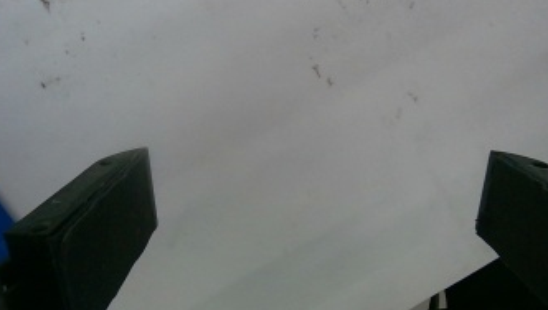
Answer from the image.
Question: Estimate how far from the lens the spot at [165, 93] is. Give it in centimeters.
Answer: Maybe 19.1 centimeters.

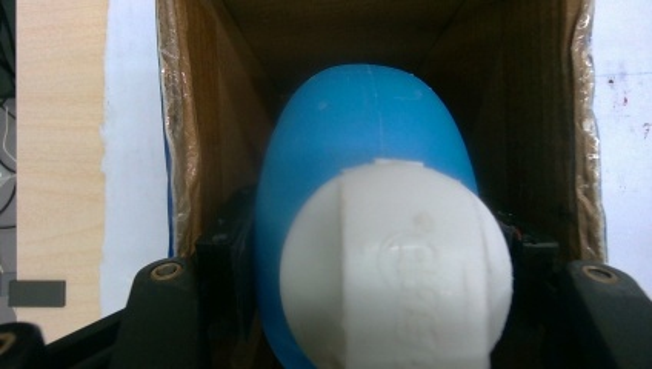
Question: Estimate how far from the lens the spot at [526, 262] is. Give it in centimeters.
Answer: Maybe 6.9 centimeters.

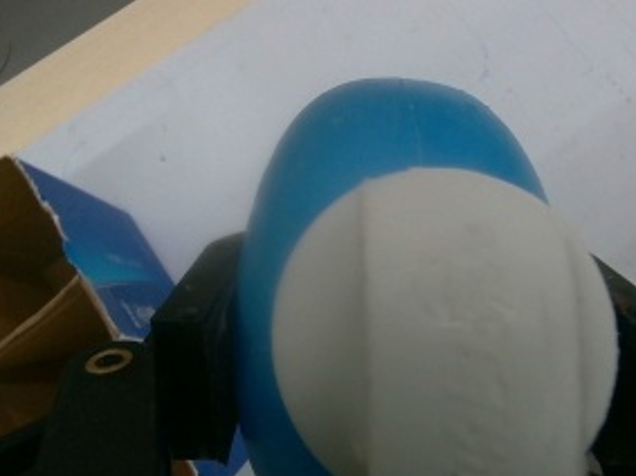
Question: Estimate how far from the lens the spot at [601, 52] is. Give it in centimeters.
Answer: Maybe 45.4 centimeters.

